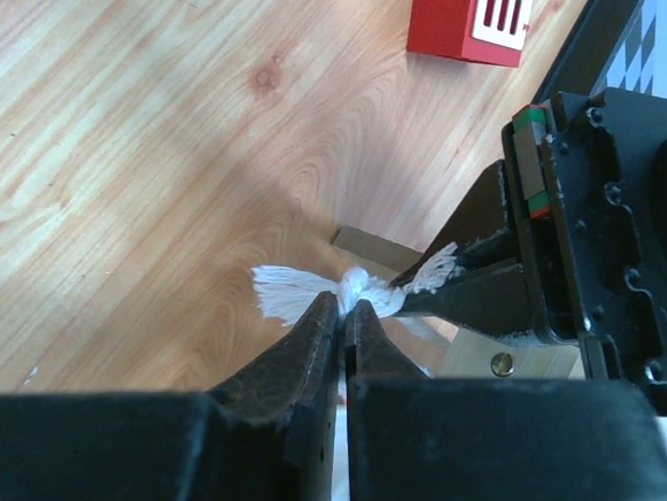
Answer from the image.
Give the depth of the point at (664, 357) relative to the camera.
=> 100 mm.
Say the depth of the point at (108, 449).
=> 32 mm.
depth from camera for the point at (56, 365)
=> 164 mm.
How much farther from the viewer is the point at (175, 79) than the point at (574, 298)?
=> 55 mm.
How far off is the point at (61, 238) from whoever took this picture?
=> 152 mm.
distance the point at (56, 365) and the point at (108, 449)
=> 153 mm.
